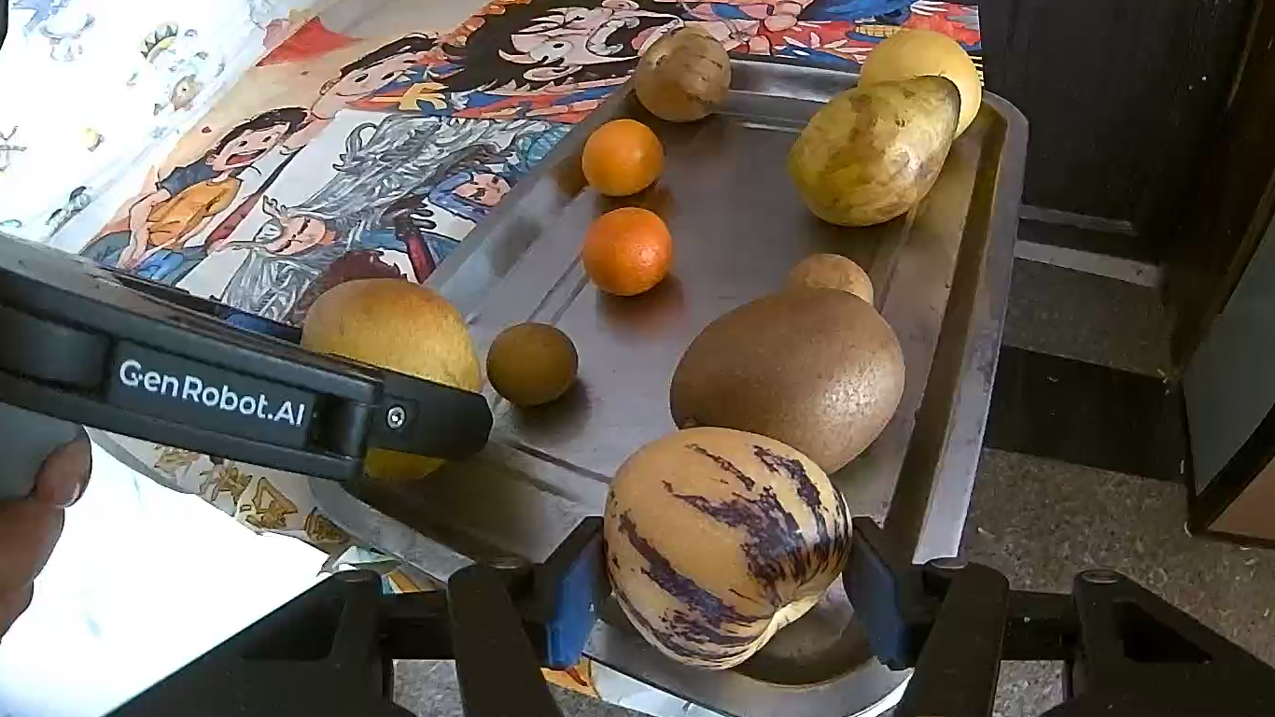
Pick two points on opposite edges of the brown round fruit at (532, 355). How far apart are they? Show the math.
Real size ≈ 2.7 cm
Endpoints: (532, 322), (532, 406)
Size in the image = 406 - 322 = 84 px
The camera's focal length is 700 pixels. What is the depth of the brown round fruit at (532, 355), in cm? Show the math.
Distance = focal length × real size / size in the image = 700 × 2.7 / 84 = 22.5 cm
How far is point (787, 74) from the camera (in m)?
0.339
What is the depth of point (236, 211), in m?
0.320
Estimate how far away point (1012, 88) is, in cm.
96.7
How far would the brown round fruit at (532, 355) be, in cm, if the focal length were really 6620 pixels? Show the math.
Distance = focal length × real size / size in the image = 6620 × 2.7 / 84 = 212.8 cm
